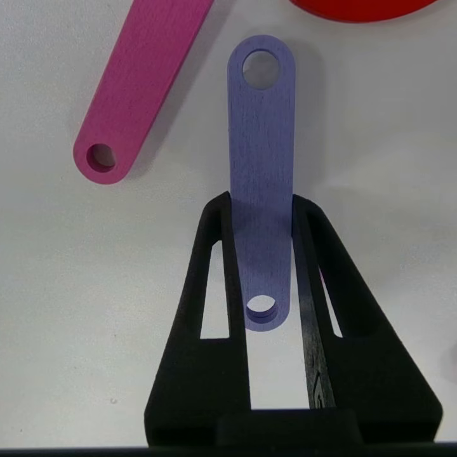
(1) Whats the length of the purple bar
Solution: It measures roughly 87 millimetres.
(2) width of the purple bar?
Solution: Around 17 millimetres across.
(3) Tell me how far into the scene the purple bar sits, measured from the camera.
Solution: 113 millimetres or so.
